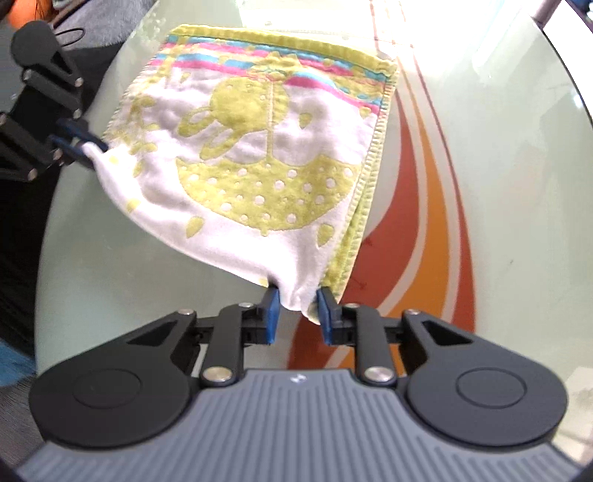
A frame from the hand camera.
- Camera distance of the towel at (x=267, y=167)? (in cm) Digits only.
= 15.6
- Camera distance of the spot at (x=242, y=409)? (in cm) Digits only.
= 4.4
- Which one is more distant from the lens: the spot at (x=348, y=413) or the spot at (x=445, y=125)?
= spot at (x=445, y=125)
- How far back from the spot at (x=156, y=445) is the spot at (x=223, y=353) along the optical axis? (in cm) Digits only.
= 3.2
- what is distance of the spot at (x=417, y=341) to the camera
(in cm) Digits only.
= 6.9
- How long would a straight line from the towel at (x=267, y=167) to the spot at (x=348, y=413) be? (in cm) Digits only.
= 13.6
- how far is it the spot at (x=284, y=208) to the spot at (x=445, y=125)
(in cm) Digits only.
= 17.4
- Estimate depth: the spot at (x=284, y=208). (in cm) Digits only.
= 14.8
